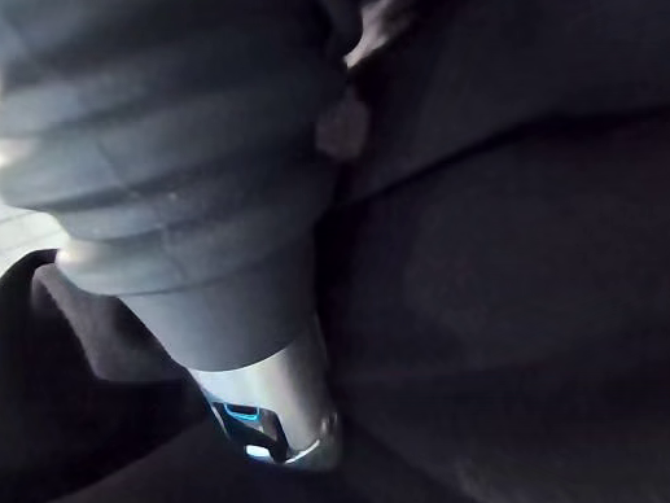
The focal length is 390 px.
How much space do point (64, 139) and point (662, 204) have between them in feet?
0.29

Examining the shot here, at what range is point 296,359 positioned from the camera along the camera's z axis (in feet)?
0.23

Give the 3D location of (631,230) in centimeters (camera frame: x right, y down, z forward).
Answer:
(4.6, -0.3, 6.4)

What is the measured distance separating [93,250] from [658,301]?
0.08 metres

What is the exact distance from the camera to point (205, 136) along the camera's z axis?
5.1 cm

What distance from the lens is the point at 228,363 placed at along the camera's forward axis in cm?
6.8

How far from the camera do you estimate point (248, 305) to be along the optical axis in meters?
0.06

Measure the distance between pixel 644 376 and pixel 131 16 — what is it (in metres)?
0.08

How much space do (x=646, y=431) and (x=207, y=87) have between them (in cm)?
7.7

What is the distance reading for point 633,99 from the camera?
0.218ft

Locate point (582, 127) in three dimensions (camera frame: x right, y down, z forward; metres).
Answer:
(0.041, -0.021, 0.070)

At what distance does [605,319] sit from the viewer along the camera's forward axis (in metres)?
0.06

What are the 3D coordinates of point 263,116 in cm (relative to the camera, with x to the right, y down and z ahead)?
(-1.0, -1.8, 5.4)

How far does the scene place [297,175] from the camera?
6.1cm

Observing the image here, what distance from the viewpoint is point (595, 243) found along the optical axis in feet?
0.22

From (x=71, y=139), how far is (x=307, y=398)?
5.8 cm

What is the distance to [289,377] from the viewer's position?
2.79 inches

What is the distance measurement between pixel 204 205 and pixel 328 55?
30mm
